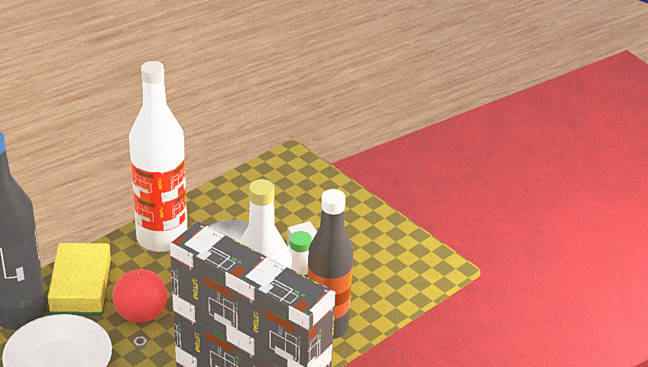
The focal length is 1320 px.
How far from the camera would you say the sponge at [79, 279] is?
1.84 m.
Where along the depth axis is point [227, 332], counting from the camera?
1.55 m.
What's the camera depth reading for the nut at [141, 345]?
1.79 m.
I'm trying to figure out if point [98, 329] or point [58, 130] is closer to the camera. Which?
Point [98, 329].
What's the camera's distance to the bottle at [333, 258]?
1.73 m.
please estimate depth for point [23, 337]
1.78 m.
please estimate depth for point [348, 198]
2.05 m.
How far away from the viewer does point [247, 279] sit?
1.48 m.
